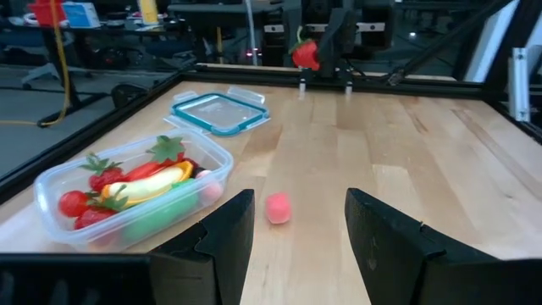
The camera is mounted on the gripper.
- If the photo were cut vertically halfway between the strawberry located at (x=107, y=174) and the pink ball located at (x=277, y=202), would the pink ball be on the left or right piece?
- Right.
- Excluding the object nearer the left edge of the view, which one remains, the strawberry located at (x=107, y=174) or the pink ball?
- The pink ball.
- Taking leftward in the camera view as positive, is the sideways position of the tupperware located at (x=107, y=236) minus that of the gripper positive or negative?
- Positive.
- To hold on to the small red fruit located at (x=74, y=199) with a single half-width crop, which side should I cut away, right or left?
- Right.
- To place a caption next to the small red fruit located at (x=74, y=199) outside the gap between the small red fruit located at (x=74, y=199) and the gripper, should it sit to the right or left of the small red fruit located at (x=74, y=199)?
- Left.
